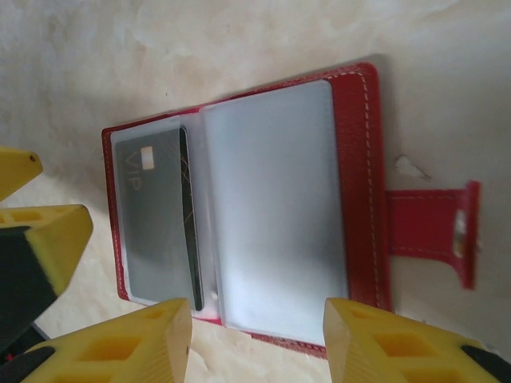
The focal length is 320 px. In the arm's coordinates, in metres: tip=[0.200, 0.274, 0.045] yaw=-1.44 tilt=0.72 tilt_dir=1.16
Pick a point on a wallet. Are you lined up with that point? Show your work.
Wallet: at (252, 209)
Going straight down, the gripper lands at: (303, 283)
Gap right in the image ≈ -0.022 m
Gap up in the image ≈ 0.026 m
Image right, in the arm's axes = (cos(yaw), sin(yaw)) = (cos(-1.44), sin(-1.44)) = (0.130, -0.991)
Image up, in the arm's axes = (-sin(yaw), cos(yaw)) = (0.991, 0.130)
Move = gap right · image right + gap up · image up = -0.022 · (0.130, -0.991) + 0.026 · (0.991, 0.130) = (0.023, 0.025) m
Goal = tip + move = (0.200, 0.274) + (0.023, 0.025) = (0.223, 0.299) m
Length of the move = √(0.023² + 0.025²) = 0.034 m
Lined up (within 0.02 m)? 0.034 ≥ 0.02, so no
